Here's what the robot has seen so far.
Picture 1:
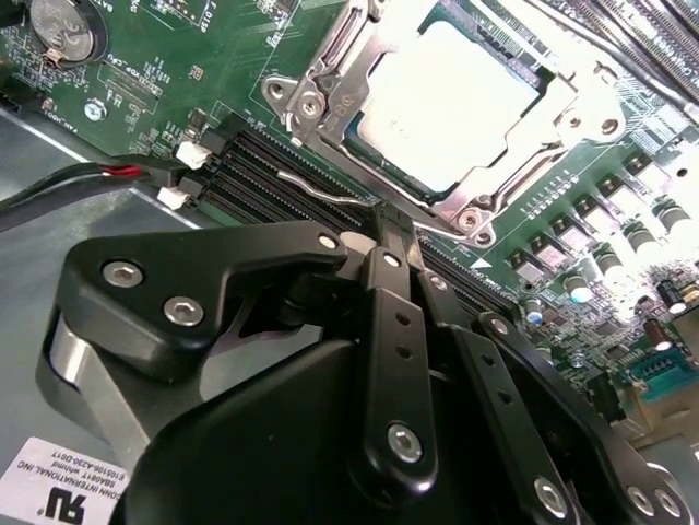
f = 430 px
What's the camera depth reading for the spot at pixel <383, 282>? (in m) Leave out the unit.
0.111
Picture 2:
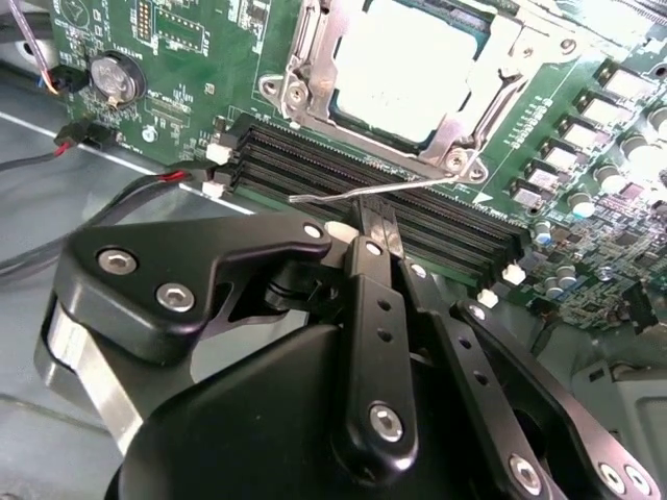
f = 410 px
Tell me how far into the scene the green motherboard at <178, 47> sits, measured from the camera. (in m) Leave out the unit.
0.165
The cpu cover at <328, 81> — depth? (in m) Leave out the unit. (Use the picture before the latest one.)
0.135
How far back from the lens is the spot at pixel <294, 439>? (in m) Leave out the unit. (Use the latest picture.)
0.063
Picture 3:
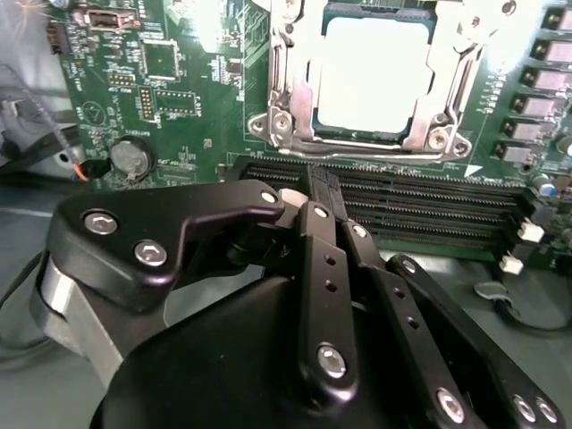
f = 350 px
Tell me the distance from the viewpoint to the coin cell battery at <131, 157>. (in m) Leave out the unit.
0.181
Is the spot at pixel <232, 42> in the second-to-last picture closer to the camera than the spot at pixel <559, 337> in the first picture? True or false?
true
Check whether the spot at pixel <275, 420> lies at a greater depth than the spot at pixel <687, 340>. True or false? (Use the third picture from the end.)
false
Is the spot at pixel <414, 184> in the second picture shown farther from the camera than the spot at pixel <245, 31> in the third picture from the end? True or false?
true
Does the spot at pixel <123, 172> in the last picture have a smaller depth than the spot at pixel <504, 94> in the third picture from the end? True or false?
false
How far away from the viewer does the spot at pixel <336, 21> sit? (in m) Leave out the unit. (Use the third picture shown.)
0.133
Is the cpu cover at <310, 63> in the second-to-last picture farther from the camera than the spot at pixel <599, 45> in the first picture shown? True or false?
true
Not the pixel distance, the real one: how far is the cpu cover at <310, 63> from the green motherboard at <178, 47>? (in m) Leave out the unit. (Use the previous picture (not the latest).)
0.057
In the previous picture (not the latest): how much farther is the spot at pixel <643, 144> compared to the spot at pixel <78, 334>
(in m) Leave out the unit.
0.075
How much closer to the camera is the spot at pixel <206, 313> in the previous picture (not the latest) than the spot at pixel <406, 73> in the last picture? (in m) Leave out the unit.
0.066
